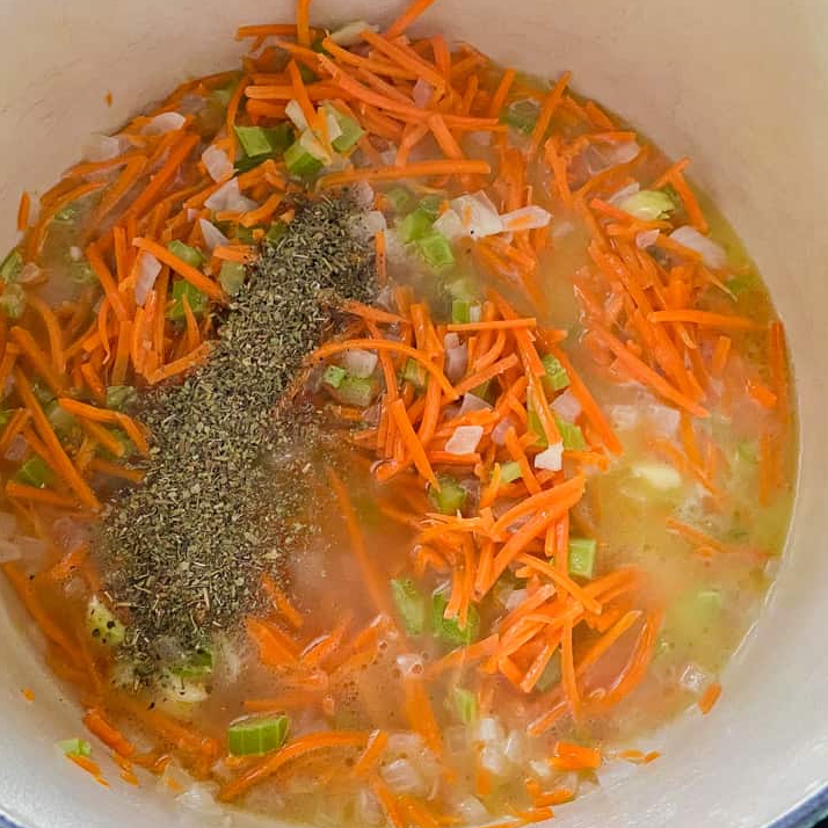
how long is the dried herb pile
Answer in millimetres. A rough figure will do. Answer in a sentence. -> The physical length of the dried herb pile comes to roughly 120 mm.
